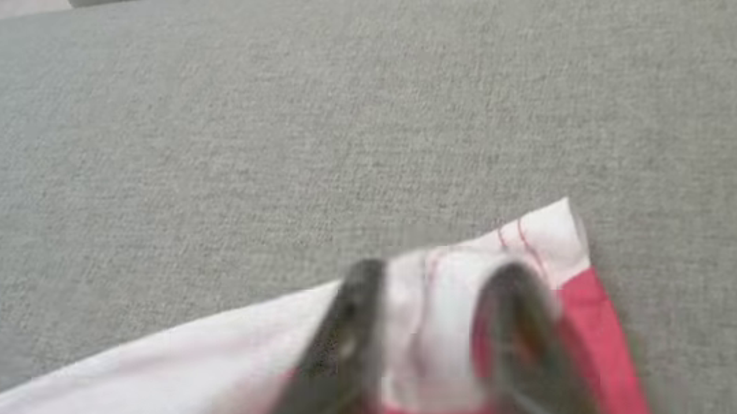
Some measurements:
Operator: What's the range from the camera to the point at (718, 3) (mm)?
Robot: 189
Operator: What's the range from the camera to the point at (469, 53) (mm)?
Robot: 212
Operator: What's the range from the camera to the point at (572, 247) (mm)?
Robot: 159
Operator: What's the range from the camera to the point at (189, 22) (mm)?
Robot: 283
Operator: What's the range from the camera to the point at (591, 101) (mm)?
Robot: 184
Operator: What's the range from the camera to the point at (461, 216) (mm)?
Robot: 178
